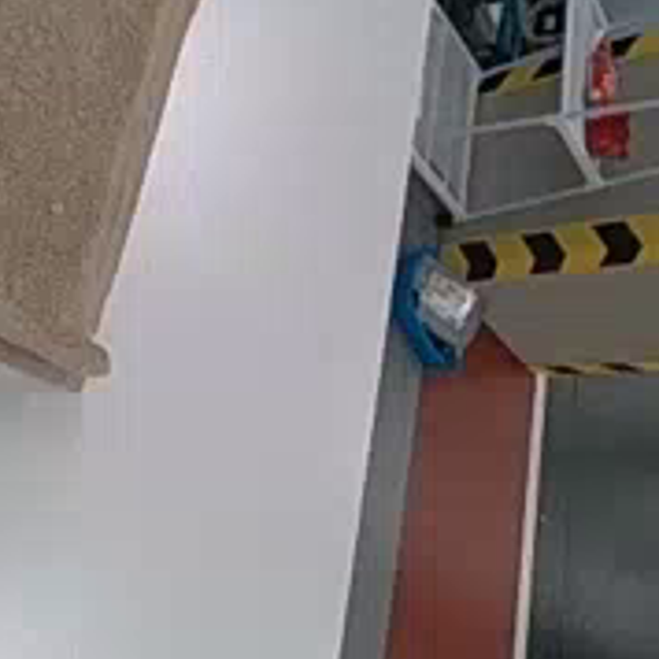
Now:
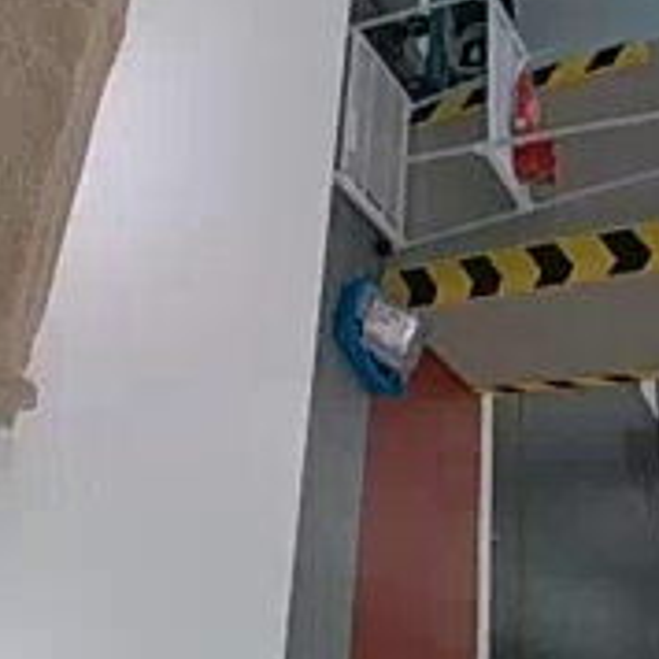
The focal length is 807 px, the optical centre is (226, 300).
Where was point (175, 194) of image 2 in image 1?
[256, 142]
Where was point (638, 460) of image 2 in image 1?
out of view
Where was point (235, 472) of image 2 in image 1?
[304, 433]
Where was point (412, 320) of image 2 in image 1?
[470, 294]
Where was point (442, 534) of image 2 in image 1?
[487, 513]
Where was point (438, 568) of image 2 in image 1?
[481, 546]
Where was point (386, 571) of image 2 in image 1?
[429, 546]
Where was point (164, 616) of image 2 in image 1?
[228, 575]
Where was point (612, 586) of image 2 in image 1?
[657, 577]
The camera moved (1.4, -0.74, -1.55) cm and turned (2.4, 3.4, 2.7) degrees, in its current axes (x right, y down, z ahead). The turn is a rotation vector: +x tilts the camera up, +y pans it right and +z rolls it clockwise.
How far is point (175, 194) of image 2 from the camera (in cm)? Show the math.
Same point in image 1: (256, 142)
Lens distortion: small
With the camera's turn undone = (256, 142) rotated by (-2.4, -3.4, -2.7) degrees = (201, 177)
Parallax in x = 201 − 175 = 26 px
Pixels from centre = 201 − 226 = -25 px
Depth = (focal length × move right − pixels from centre × move ahead) ÷ parallax = (807 × 1.4 − (-25) × (-1.55)) ÷ 26 = (1129.8 − 38.75) ÷ 26 = 1091.05 ÷ 26 = 42.0 cm
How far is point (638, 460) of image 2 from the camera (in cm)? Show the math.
Same point in image 1: out of view, so can't triangulate
Depth ≈ 524.4 cm
